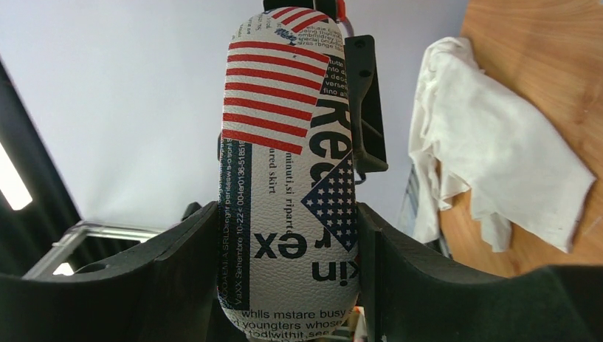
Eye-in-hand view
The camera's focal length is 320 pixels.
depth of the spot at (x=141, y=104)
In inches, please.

I'd estimate 28.5 inches.

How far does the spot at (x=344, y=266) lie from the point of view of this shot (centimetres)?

About 12.6 centimetres from the camera.

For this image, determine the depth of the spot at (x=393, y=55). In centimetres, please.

Estimated at 60.4 centimetres.

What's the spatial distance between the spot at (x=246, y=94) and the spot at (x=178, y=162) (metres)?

About 0.732 metres apart.

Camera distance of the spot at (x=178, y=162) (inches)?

Roughly 31.9 inches from the viewpoint.

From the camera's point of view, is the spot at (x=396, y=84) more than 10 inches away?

yep

